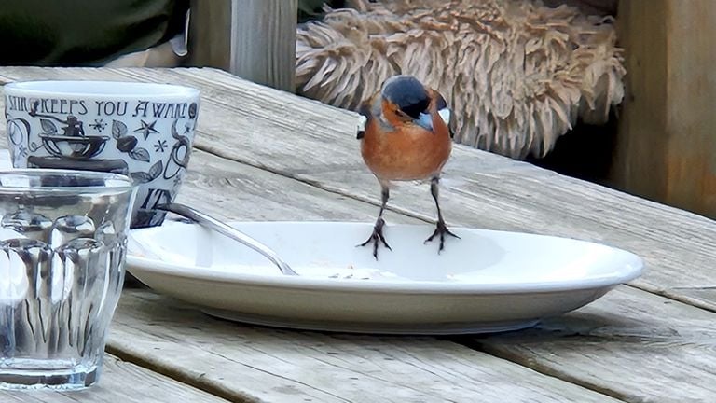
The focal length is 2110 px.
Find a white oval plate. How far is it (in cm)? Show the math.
Location: (380, 284)
Opposite edges: (130, 270), (634, 277)
Size in pixels = √((634 - 130)² + (277 - 270)²) = 504 px
Real size ≈ 24.6 cm
Depth = focal length × real size / size in pixels = 2110 × 24.6 / 504 = 103.0 cm
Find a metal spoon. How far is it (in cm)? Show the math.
Location: (227, 232)
Opposite edges: (162, 204), (296, 273)
Size in pixels = √((296 - 162)² + (273 - 204)²) = 151 px
Real size ≈ 8.0 cm
Depth = focal length × real size / size in pixels = 2110 × 8.0 / 151 = 111.8 cm
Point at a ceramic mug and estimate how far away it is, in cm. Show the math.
Location: (106, 133)
Opposite edges: (6, 109), (190, 152)
Size in pixels = √((190 - 6)² + (152 - 109)²) = 189 px
Real size ≈ 10.2 cm
Depth = focal length × real size / size in pixels = 2110 × 10.2 / 189 = 113.9 cm
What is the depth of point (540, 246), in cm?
113.2
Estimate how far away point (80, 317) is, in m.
0.926
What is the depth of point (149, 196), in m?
1.161
